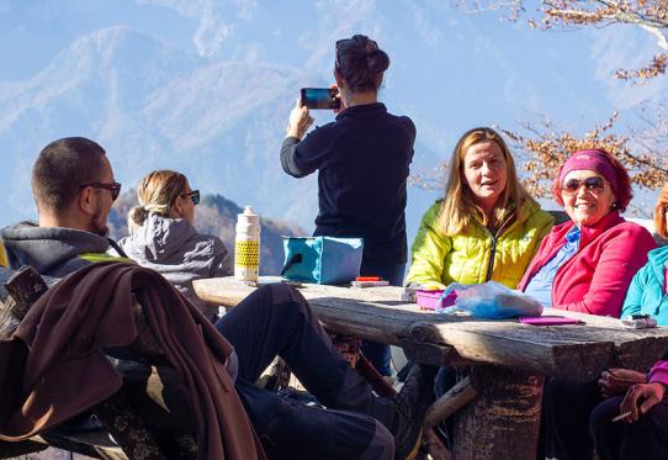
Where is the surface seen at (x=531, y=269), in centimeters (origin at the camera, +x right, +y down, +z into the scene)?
(81, 16, 470)

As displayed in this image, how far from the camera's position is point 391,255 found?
5.53m

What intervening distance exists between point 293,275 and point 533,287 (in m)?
1.03

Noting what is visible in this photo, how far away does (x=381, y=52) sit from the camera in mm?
5236

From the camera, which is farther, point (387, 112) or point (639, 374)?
point (387, 112)

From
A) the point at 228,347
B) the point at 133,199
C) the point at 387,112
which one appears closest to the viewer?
the point at 228,347

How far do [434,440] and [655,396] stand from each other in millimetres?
879

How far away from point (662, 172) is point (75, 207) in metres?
9.05

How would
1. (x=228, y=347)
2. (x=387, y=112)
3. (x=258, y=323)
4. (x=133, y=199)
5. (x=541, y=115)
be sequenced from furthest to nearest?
(x=133, y=199)
(x=541, y=115)
(x=387, y=112)
(x=258, y=323)
(x=228, y=347)

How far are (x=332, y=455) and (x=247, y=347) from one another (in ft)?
1.58

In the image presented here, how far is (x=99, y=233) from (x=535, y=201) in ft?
6.86

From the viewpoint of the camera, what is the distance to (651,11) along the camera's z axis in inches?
414

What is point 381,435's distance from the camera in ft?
11.3

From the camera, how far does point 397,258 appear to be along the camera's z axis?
555 centimetres

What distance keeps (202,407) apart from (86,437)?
0.88m

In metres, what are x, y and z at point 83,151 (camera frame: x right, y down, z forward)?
(-0.83, -0.26, 3.81)

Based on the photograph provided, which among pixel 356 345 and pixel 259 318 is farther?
pixel 356 345

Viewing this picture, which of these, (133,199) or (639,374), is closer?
(639,374)

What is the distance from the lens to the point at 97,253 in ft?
12.2

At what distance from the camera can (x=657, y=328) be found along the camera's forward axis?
3701 millimetres

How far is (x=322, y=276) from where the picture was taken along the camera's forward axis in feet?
15.9

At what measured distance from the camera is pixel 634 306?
4319 mm

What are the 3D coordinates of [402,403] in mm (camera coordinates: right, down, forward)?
(244, 619, 4082)
